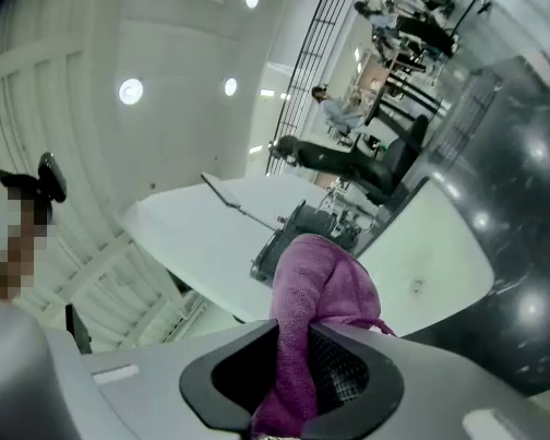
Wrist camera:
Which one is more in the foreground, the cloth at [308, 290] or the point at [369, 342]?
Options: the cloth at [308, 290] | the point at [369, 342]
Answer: the point at [369, 342]
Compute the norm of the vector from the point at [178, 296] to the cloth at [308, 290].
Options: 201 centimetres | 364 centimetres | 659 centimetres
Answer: 364 centimetres
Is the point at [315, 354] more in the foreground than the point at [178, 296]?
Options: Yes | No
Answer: Yes
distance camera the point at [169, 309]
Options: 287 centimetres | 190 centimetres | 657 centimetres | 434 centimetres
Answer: 287 centimetres
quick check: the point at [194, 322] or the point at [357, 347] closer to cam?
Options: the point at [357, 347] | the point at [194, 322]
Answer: the point at [357, 347]
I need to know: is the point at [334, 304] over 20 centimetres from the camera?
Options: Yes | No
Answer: No
